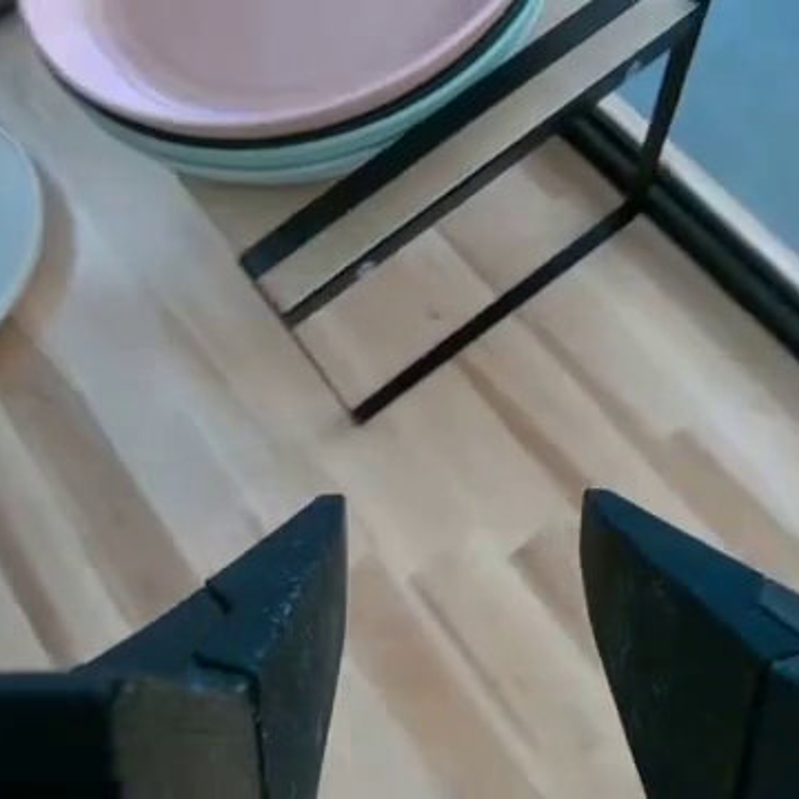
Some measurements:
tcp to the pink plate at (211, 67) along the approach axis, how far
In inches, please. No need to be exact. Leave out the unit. 7
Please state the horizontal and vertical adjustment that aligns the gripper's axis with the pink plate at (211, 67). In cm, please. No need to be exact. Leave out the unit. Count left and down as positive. 8, -8
